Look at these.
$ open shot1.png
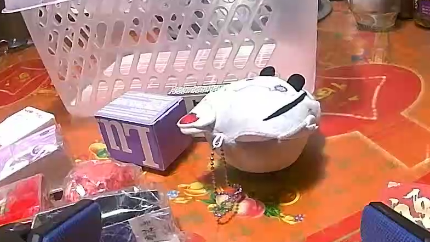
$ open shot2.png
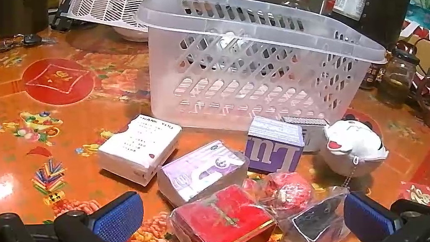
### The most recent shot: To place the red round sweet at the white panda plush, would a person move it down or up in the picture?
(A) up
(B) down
(A) up

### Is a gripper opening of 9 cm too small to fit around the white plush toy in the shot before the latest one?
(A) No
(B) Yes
(A) No

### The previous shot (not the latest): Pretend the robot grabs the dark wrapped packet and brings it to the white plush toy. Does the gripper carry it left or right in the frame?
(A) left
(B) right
(B) right

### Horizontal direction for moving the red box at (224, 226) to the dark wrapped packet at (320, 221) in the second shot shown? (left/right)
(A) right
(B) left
(A) right

